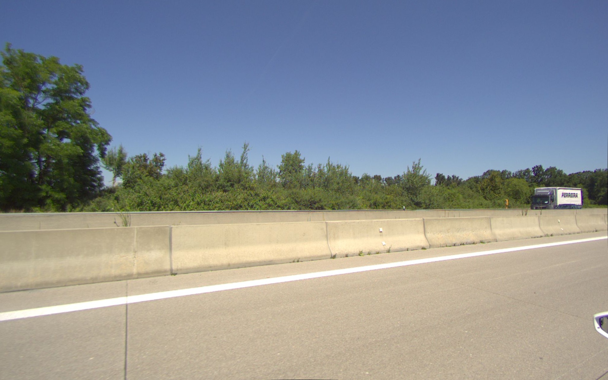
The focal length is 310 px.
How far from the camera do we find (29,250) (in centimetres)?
476

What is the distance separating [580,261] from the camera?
728 centimetres

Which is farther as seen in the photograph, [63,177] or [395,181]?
[395,181]

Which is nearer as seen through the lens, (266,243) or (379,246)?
(266,243)

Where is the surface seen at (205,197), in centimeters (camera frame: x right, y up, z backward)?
(-951, -43, -2949)

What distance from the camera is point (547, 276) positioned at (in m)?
5.82

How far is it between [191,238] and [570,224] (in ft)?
54.9

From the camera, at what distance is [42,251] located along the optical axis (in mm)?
4798

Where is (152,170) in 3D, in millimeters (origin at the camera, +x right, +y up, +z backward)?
(-15862, 2169, -32095)

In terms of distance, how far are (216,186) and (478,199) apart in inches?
1802

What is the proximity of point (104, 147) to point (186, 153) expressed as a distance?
812 cm

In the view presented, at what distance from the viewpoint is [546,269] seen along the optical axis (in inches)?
249

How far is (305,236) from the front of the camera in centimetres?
725

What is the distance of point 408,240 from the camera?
29.0ft

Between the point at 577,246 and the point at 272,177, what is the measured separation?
36302mm

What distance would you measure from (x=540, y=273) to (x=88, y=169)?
35.4m

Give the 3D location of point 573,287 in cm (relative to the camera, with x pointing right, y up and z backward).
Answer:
(450, -153, -524)

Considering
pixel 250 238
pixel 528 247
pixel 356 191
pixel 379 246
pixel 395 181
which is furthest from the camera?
pixel 395 181

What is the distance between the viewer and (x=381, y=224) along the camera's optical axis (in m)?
8.54

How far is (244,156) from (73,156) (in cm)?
1688

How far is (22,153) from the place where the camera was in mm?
23053

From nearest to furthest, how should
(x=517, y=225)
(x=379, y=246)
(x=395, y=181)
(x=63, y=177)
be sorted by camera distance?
(x=379, y=246), (x=517, y=225), (x=63, y=177), (x=395, y=181)

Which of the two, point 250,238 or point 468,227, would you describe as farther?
point 468,227
